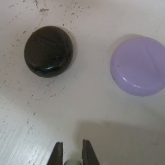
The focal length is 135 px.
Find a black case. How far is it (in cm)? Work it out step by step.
Location: (49, 51)
Edge pixels: (48, 25), (48, 77)
Size in pixels = 77 − 25 = 52 px
Real size ≈ 4.8 cm
Distance from the camera = focal length × real size / size in pixels = 135 × 4.8 / 52 = 12.5 cm
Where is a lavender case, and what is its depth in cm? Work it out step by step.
Location: (142, 66)
Edge pixels: (119, 87), (163, 45)
Size in pixels = √((163 − 119)² + (87 − 45)²) = 61 px
Real size ≈ 4.8 cm
Distance from the camera = focal length × real size / size in pixels = 135 × 4.8 / 61 = 10.6 cm
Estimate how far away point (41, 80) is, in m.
0.139
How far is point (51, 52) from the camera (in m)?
0.125
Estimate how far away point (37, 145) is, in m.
0.124
